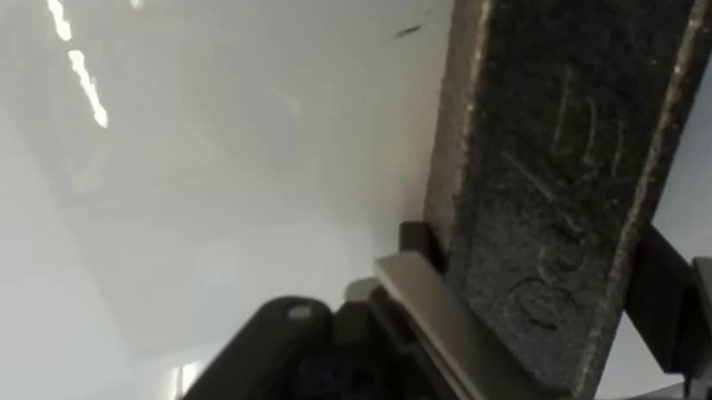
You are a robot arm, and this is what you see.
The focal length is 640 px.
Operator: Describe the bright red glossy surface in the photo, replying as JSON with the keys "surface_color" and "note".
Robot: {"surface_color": "white", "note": "The glossy surface is white or pale grey, not bright red."}
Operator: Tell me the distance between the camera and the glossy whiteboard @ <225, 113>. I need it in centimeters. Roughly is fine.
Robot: around 16 cm
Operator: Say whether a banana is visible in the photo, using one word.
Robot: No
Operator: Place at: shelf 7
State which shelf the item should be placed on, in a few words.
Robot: Shelf 7
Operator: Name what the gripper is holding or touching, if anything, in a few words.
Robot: A dark, scuffed, block-like object
